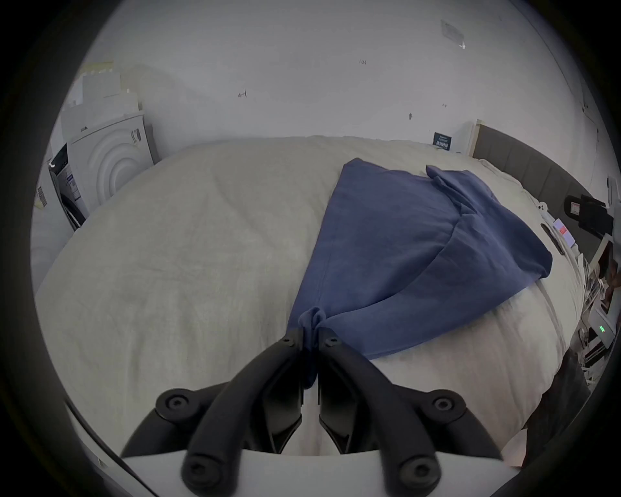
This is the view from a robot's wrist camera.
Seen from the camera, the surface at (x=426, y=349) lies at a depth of 13.7 centimeters.
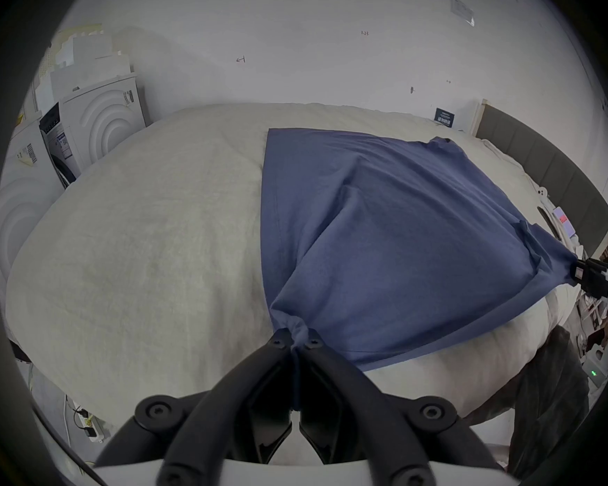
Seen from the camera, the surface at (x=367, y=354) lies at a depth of 13.4 centimeters.
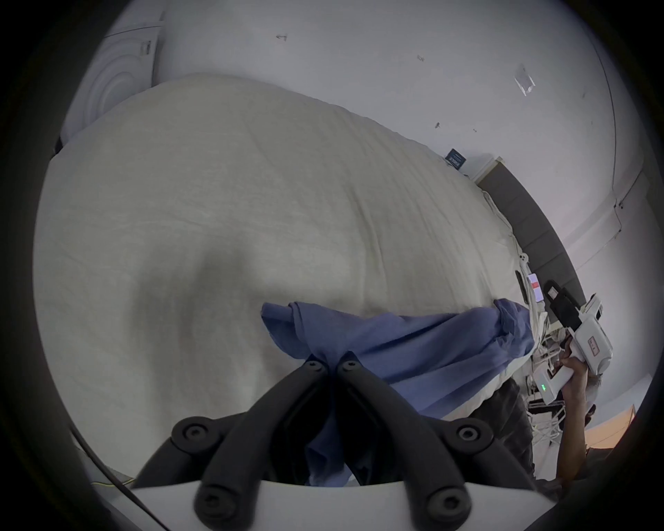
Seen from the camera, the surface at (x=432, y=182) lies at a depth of 57.4 centimeters.
